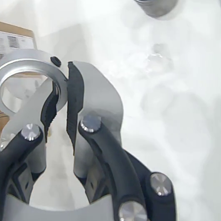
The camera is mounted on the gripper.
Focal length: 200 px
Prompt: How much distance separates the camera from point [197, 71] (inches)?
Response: 11.7in or so.

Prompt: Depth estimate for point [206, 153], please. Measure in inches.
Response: Depth: 12.2in.

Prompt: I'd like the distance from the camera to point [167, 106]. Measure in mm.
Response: 320mm or so.

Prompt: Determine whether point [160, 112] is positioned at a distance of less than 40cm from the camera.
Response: Yes

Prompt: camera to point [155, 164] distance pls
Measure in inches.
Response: The camera is 13.4in from point [155, 164].

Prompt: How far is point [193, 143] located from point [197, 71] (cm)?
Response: It's about 10.1cm.

